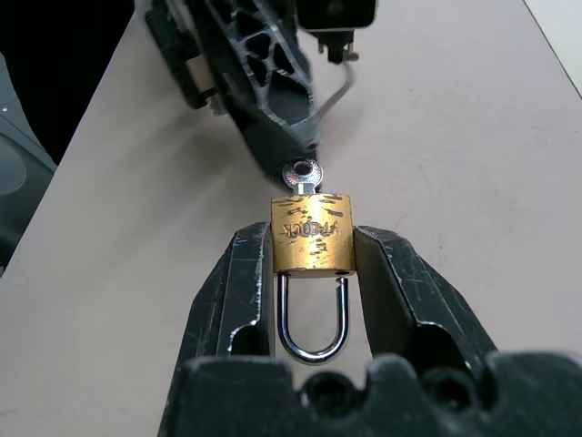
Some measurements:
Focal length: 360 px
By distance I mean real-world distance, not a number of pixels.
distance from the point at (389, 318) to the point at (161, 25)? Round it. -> Roughly 13 centimetres.
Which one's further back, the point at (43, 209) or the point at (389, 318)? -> The point at (43, 209).
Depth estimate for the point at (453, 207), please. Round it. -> Roughly 21 centimetres.
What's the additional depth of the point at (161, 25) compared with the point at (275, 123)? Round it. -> Roughly 2 centimetres.
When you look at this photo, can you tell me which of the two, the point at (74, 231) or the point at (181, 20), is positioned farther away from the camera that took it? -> The point at (74, 231).
